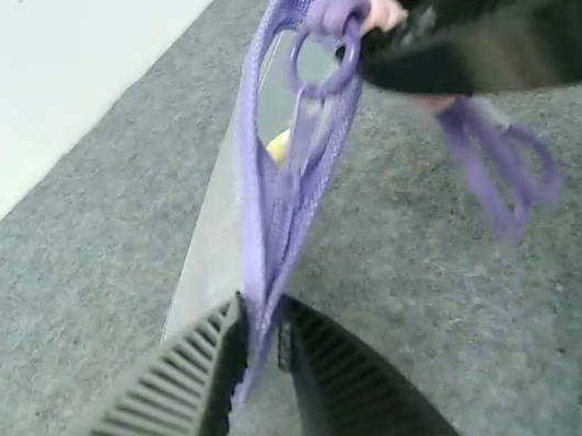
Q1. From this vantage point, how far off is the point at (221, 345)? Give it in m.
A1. Around 0.105m.

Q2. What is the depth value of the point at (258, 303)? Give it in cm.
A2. Around 12.2cm.

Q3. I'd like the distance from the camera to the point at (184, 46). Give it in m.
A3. Around 0.552m.

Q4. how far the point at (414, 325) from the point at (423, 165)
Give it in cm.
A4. Around 11.3cm.

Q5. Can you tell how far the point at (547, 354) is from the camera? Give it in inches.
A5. Around 9.0in.

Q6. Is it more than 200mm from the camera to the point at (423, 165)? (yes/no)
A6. Yes.

